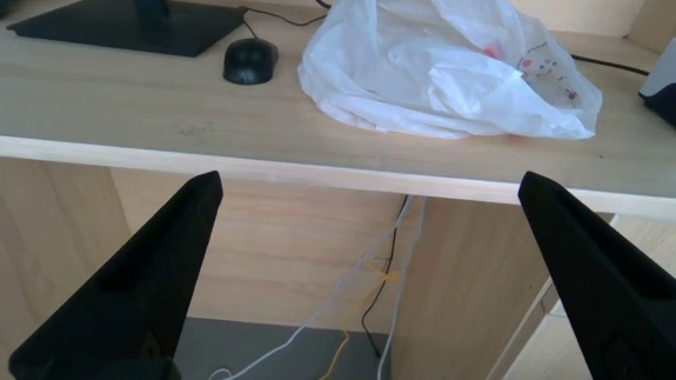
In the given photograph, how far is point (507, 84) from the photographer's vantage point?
241mm

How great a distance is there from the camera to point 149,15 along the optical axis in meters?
0.486

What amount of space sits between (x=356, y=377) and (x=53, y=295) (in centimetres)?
72.3

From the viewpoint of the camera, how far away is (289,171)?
269 mm

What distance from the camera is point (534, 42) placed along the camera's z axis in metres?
0.414

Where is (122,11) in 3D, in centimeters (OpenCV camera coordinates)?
(-28.2, -23.3, 49.7)

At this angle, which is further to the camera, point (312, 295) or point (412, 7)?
point (312, 295)

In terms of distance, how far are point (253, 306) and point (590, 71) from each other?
956 millimetres

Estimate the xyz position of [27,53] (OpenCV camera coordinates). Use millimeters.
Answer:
(-322, -141, 394)

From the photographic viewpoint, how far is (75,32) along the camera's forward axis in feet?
1.415

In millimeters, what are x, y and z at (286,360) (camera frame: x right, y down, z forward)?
(-145, 468, 1026)

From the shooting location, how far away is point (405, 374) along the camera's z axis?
2.874 ft

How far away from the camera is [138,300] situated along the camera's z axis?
7.5 centimetres

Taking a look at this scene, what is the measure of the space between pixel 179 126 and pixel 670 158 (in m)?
0.400

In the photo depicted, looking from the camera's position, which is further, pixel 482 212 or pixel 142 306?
pixel 482 212

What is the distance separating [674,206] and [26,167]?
84.0 centimetres

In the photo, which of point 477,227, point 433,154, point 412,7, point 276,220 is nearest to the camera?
point 433,154

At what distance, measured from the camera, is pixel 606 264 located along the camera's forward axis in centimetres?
8.4

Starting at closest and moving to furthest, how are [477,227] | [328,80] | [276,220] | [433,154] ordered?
1. [433,154]
2. [328,80]
3. [477,227]
4. [276,220]

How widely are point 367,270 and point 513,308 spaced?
0.560 meters

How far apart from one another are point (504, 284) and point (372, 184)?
0.839 ft

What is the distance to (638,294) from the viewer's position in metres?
0.076

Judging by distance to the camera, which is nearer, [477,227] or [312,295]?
[477,227]
